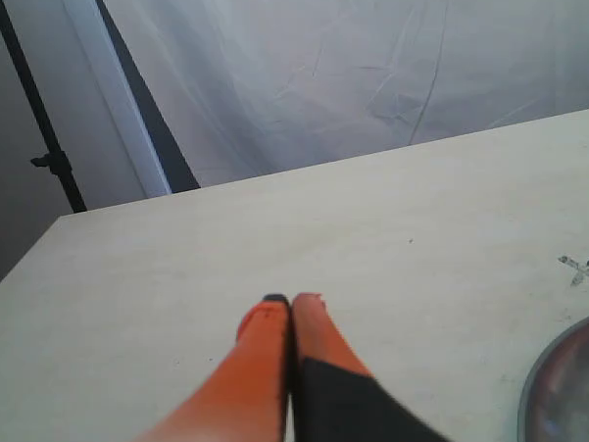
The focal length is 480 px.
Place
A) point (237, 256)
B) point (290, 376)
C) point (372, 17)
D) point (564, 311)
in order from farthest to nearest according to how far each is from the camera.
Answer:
point (372, 17), point (237, 256), point (564, 311), point (290, 376)

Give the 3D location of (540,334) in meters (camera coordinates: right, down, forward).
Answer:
(0.173, 0.080, 0.349)

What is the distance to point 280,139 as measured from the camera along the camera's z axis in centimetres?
80.5

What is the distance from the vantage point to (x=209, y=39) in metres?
0.733

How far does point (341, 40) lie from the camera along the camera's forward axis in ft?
2.367

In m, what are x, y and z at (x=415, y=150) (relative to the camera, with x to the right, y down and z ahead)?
(0.163, -0.096, 0.654)

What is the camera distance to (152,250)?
57.5 centimetres

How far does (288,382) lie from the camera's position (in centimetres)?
10.2

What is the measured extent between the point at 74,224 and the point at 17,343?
0.805 ft

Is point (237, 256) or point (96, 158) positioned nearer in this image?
point (237, 256)

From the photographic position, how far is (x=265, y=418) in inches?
2.68

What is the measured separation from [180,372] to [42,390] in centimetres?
12.2

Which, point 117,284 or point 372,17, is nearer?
point 117,284

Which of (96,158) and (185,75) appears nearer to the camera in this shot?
(185,75)

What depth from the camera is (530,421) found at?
28.7 centimetres

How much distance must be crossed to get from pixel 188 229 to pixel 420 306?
0.316 m

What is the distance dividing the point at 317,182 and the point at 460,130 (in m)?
0.300

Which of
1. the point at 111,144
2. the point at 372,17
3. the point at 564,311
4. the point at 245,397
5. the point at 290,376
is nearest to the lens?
the point at 245,397

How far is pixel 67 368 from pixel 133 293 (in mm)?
99

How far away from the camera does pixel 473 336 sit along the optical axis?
36.0cm

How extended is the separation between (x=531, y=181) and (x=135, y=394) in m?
0.439

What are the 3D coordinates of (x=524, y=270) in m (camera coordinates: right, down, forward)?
(0.190, 0.040, 0.407)

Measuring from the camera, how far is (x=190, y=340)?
0.424 m
